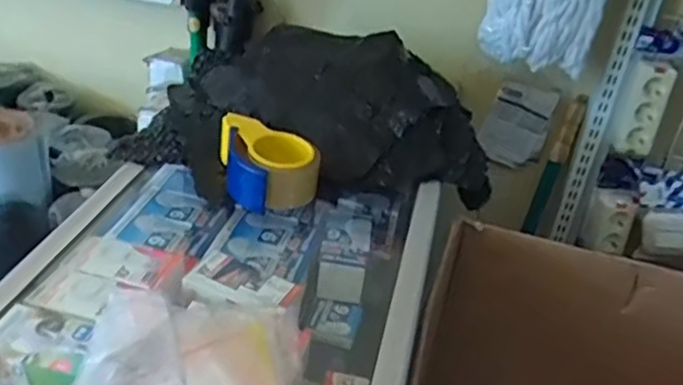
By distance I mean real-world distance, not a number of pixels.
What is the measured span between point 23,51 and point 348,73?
0.94m

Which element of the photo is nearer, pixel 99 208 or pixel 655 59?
pixel 99 208

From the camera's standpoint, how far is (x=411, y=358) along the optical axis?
2.077 feet

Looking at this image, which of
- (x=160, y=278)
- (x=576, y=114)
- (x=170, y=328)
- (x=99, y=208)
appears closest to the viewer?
(x=170, y=328)

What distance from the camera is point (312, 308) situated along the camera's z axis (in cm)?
86.3

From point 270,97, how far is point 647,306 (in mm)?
603

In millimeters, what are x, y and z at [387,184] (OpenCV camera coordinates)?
(63, -10, 922)

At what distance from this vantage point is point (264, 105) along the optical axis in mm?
977

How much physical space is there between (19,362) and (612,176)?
3.377 ft

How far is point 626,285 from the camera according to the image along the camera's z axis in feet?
2.98

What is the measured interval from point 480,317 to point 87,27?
3.401 ft

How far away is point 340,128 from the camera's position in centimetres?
90.5

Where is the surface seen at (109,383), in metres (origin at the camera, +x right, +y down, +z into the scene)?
(-0.171, 0.141, 0.497)

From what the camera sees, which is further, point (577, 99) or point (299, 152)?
point (577, 99)

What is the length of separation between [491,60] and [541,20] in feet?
0.35

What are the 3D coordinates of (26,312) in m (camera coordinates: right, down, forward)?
(-0.292, 0.111, 0.623)

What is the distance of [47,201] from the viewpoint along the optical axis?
109.8 centimetres

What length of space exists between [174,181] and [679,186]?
856mm

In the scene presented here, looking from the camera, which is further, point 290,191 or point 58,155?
point 58,155

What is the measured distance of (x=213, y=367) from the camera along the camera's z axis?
1.764 ft

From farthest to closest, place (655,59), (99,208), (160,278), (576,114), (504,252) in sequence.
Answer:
(576,114)
(655,59)
(504,252)
(99,208)
(160,278)

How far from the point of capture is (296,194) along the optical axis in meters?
0.83

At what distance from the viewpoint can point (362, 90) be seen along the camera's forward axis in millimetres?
990
